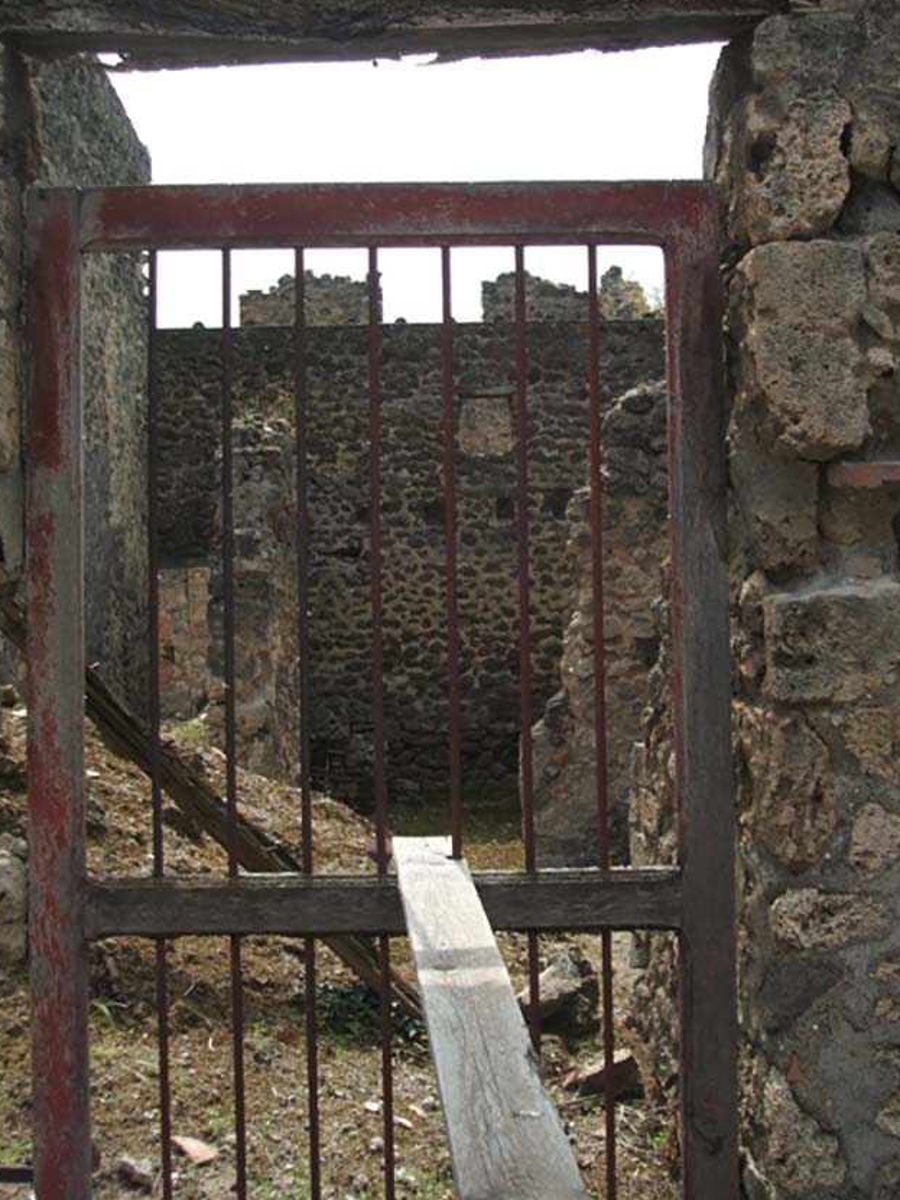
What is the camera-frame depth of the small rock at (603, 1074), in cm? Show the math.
Edges: (572, 1083), (643, 1083)
Real size across the line of sight: about 21.8 cm
Size in the image = 643 - 572 = 71 px
Focal length: about 1340 px
Distance = focal length * real size / size in the image = 1340 * 21.8 / 71 = 411.4 cm
